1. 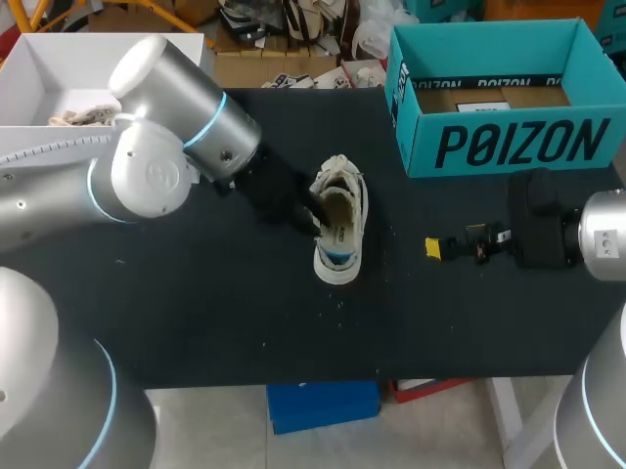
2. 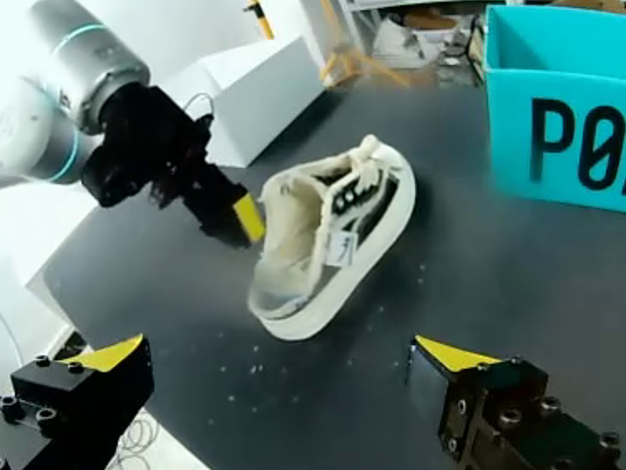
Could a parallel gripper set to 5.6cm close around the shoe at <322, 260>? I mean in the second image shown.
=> No
